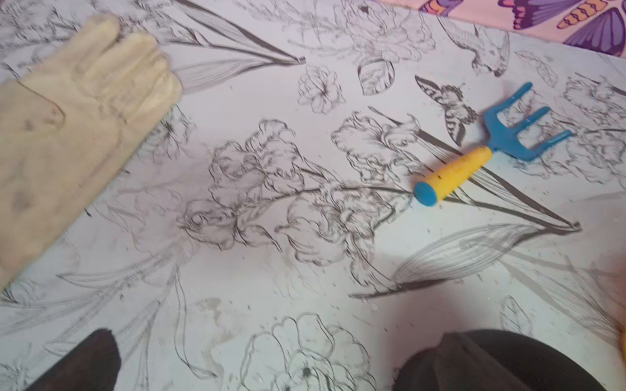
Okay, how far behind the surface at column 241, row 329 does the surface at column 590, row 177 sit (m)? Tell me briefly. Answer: 0.162 m.
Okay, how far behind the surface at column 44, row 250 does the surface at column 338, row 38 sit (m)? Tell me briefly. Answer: 0.169 m.
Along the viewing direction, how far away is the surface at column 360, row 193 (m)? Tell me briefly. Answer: About 0.331 m.
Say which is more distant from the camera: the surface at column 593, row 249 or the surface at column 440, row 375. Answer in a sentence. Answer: The surface at column 593, row 249 sits farther back.
